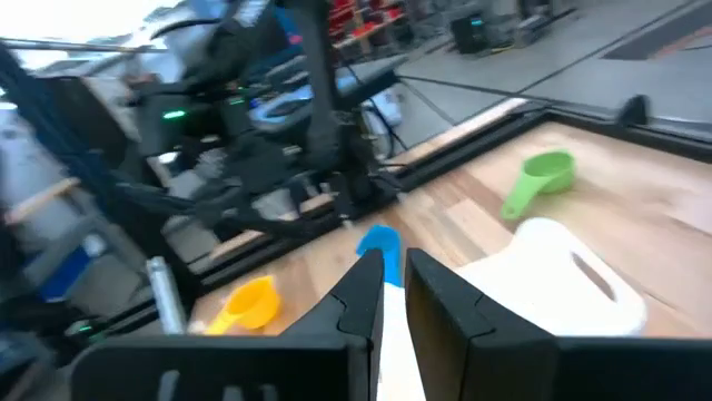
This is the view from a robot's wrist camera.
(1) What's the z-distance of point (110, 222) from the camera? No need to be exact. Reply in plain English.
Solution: The z-distance from the camera to point (110, 222) is 56 cm.
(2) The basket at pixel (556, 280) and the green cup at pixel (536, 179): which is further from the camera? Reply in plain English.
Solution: Between the basket at pixel (556, 280) and the green cup at pixel (536, 179), the one lying at greater depth is the green cup.
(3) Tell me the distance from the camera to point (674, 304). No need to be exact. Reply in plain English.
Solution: Relative to the camera, point (674, 304) sits at a depth of 30 cm.
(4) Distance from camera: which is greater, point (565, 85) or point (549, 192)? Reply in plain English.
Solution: Comparing point (549, 192) and point (565, 85), the more distant object is point (565, 85).
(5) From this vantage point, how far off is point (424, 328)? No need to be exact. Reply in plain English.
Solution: The camera's distance to point (424, 328) comes out to 8 cm.
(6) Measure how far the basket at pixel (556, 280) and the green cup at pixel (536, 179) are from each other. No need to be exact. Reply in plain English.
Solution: The vector from the basket at pixel (556, 280) to the green cup at pixel (536, 179) has a length of 17 cm.
